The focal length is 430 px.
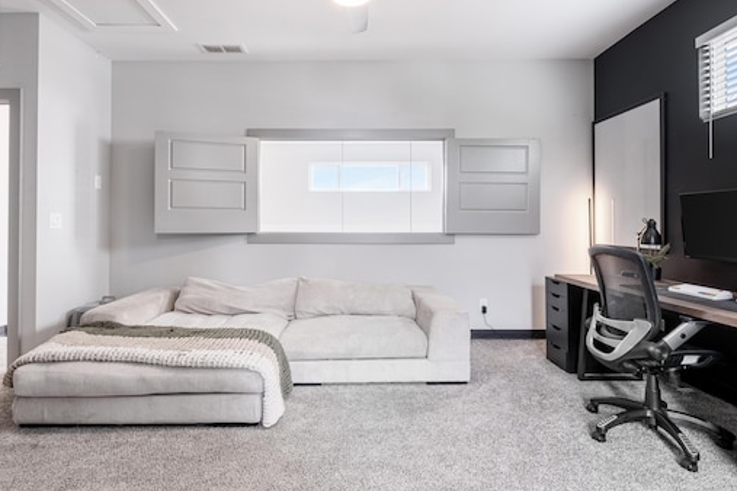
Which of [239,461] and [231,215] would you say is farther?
[231,215]

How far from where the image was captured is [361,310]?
11.3 ft

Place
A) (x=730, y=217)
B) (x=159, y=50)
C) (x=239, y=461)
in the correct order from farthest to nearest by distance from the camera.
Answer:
(x=159, y=50) → (x=730, y=217) → (x=239, y=461)

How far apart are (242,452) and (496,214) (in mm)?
2884

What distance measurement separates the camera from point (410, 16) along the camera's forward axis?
10.3 feet

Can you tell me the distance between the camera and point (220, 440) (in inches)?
86.9

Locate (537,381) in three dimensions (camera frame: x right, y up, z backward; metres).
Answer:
(1.18, -0.95, -3.11)

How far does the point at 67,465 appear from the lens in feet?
6.41

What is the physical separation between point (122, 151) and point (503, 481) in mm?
4082

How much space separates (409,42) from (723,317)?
2880 mm

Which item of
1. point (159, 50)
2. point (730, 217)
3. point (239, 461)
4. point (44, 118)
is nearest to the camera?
point (239, 461)

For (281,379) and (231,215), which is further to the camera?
(231,215)

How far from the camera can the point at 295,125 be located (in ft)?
13.2

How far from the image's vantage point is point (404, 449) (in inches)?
84.9

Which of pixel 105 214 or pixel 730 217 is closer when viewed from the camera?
pixel 730 217

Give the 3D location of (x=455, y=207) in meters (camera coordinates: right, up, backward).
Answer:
(0.79, 0.36, -3.94)

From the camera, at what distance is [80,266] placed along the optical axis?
11.7 feet

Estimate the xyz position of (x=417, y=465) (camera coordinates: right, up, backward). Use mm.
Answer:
(223, -1002, -2021)

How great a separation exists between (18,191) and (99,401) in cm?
179

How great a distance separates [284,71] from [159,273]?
89.7 inches

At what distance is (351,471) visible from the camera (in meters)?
1.97

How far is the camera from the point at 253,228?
12.8 ft

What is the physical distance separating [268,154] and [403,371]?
242 cm
